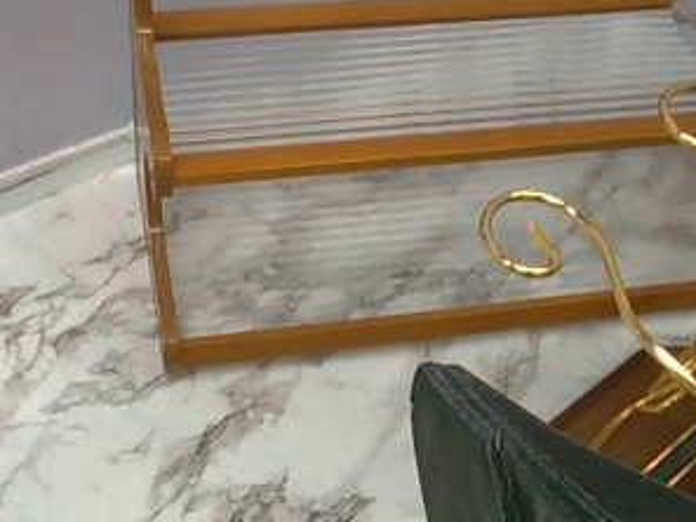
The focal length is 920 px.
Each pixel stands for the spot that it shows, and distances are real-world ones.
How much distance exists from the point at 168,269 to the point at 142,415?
0.100m

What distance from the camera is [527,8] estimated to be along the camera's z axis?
2.135 feet

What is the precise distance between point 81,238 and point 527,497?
0.616 meters

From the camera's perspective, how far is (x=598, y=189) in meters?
0.778

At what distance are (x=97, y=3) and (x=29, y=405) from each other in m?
0.288

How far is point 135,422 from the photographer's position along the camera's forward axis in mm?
594

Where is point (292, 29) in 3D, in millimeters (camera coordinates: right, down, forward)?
(-38, -152, 609)

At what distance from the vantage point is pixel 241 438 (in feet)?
1.968

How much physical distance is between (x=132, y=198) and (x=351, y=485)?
0.278m

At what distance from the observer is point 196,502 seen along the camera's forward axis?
0.570 metres

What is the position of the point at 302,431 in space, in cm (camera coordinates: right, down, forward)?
(-3.2, 11.3, 60.9)

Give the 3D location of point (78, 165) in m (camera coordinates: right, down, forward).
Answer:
(-0.215, -0.076, 0.717)

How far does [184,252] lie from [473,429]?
0.579 metres

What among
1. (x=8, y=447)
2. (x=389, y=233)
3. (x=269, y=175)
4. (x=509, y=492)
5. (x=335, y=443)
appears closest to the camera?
(x=509, y=492)

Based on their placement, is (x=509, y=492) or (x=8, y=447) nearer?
(x=509, y=492)

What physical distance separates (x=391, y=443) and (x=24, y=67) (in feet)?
1.212

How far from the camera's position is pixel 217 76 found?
26.59 inches

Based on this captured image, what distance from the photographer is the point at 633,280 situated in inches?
28.63

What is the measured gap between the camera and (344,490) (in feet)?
1.938

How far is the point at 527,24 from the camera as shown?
80.8 cm

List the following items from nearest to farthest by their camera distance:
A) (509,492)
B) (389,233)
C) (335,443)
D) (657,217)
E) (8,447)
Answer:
(509,492) → (8,447) → (335,443) → (389,233) → (657,217)

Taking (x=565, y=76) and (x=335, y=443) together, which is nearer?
(x=335, y=443)

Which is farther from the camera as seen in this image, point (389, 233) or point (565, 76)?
point (565, 76)
